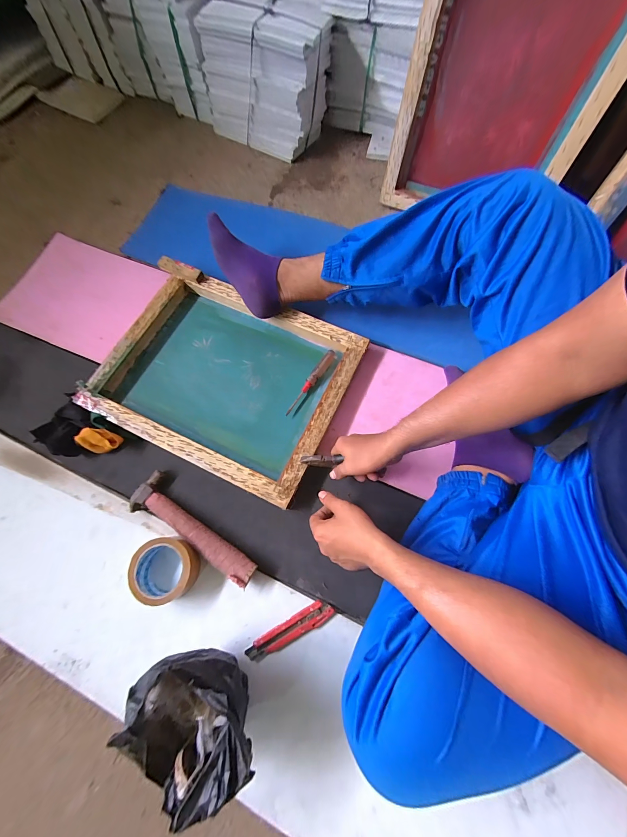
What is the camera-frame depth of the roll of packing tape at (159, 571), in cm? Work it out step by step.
Edge pixels: (127, 571), (199, 571)
Physical size across the view ≈ 12.2 cm
Size in pixels = 199 − 127 = 72 px
Focal length ≈ 310 px
Distance from the camera = focal length × physical size / size in pixels = 310 × 12.2 / 72 = 52.5 cm
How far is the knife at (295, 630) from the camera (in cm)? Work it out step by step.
Edge pixels: (248, 658), (329, 605)
Physical size across the view ≈ 15.9 cm
Size in pixels = √((329 − 248)² + (658 − 605)²) = 97 px
Distance from the camera = focal length × physical size / size in pixels = 310 × 15.9 / 97 = 50.8 cm
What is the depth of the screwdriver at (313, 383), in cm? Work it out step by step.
Edge pixels: (334, 351), (286, 415)
Physical size across the view ≈ 16.5 cm
Size in pixels = √((334 − 286)² + (415 − 351)²) = 80 px
Distance from the camera = focal length × physical size / size in pixels = 310 × 16.5 / 80 = 63.9 cm
